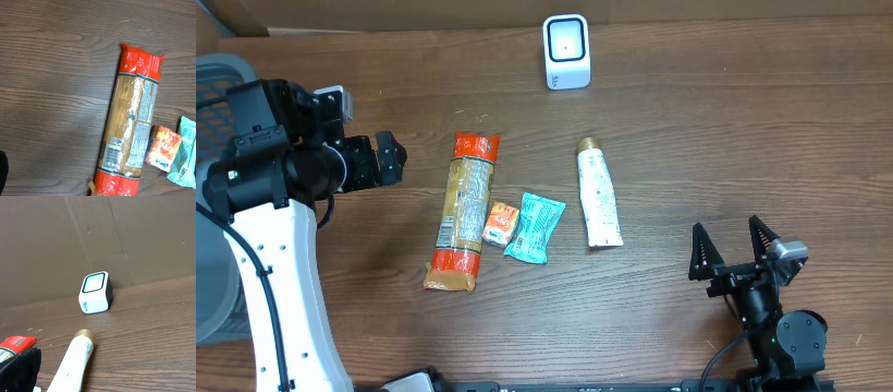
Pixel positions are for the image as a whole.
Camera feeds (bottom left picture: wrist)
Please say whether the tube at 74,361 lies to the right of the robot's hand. No
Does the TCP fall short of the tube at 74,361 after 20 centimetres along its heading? No
